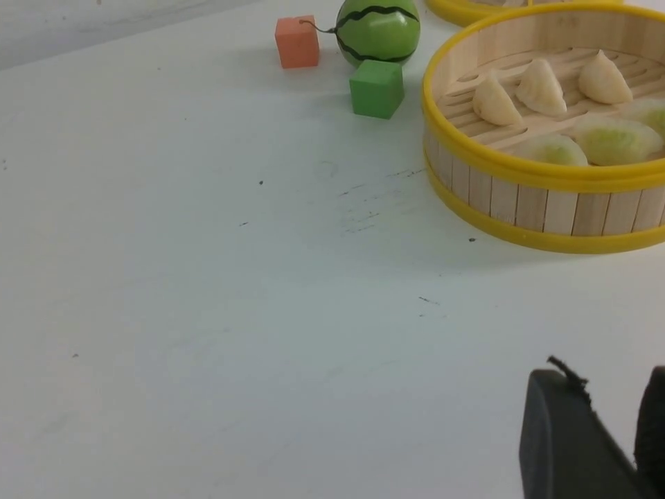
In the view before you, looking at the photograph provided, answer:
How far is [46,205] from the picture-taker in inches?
20.90

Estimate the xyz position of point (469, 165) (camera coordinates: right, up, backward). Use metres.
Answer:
(0.090, 0.055, -0.408)

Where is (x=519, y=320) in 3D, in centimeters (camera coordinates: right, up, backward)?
(11.3, -4.3, -37.5)

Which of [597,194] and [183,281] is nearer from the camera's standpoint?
[597,194]

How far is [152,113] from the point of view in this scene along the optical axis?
61.2 cm

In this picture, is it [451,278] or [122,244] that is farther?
[122,244]

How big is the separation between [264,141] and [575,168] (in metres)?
0.278

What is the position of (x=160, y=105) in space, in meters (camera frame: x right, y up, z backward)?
(-0.167, 0.140, -0.620)

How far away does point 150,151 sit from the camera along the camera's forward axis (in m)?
0.565

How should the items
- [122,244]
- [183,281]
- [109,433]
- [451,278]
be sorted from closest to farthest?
[109,433]
[451,278]
[183,281]
[122,244]

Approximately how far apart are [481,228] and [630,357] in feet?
0.431

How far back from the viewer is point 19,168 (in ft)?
1.890

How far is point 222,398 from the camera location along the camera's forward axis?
37.0 centimetres

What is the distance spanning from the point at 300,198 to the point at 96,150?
21.5cm

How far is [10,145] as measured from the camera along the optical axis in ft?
1.987

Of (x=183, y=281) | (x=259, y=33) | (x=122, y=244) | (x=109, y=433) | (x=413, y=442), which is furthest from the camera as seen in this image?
(x=259, y=33)

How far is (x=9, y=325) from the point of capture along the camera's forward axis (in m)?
0.440

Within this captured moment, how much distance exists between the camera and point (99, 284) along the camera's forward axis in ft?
1.494

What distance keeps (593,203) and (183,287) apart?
0.904 feet

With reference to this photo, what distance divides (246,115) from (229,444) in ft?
1.092

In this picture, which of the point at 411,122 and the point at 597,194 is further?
the point at 411,122

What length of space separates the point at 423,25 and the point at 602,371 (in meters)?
0.435

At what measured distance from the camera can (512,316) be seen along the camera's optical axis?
0.377 metres
